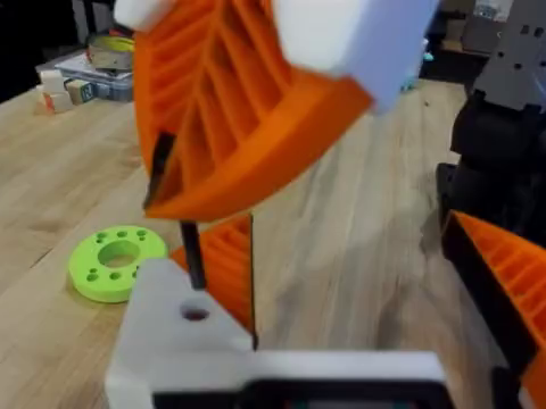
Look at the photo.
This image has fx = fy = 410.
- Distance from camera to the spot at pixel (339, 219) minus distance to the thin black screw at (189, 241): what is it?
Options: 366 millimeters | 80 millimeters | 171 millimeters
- 366 millimeters
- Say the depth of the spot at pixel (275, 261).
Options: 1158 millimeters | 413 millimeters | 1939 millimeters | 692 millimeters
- 413 millimeters
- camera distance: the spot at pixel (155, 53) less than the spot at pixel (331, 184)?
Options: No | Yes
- Yes
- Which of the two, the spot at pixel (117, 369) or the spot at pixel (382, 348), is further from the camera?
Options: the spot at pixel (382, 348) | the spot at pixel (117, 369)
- the spot at pixel (382, 348)
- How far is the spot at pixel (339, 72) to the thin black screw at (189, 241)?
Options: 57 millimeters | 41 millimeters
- 57 millimeters
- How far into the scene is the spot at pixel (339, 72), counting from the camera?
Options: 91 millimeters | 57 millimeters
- 91 millimeters
